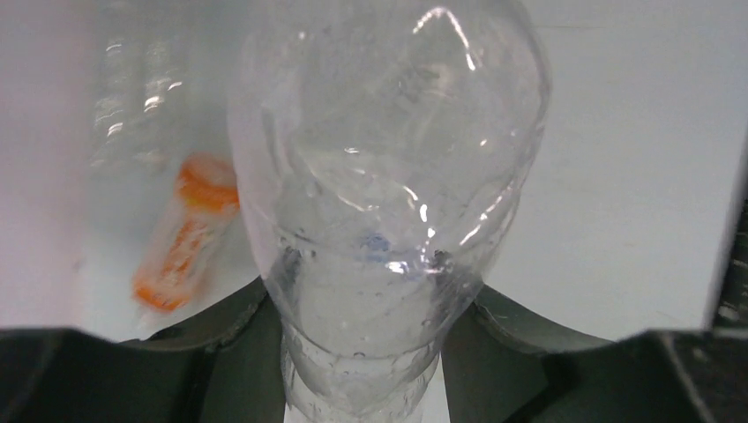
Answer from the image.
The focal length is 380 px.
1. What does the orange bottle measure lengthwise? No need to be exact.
17 cm
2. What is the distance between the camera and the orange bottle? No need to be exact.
36 cm
